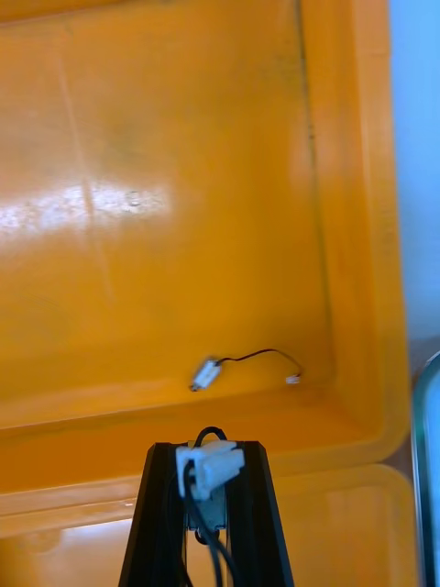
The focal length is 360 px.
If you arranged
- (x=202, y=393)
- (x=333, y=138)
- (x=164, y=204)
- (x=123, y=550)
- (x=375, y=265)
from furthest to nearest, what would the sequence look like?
(x=123, y=550)
(x=202, y=393)
(x=164, y=204)
(x=333, y=138)
(x=375, y=265)

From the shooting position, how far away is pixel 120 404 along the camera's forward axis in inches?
10.62

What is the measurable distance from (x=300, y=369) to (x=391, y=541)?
11.5cm

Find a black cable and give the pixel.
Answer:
(190, 481)

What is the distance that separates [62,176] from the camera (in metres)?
0.24

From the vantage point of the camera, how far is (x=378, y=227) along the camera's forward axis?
0.18 m

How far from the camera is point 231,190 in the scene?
24.0cm

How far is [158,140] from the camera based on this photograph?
0.23 meters

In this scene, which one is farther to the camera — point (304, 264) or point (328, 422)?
point (304, 264)

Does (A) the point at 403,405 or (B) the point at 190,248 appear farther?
(B) the point at 190,248

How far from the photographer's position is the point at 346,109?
183 millimetres

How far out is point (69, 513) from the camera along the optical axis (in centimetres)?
21.4

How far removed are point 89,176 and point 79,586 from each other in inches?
13.21

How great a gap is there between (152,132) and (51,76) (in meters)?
0.07

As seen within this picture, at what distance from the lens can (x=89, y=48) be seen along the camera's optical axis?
0.22m

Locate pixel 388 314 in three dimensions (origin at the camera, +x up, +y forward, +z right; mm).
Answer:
(-16, 188, 93)

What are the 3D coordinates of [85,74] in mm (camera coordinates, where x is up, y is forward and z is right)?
(133, 226, -80)

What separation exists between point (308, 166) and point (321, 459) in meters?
0.18
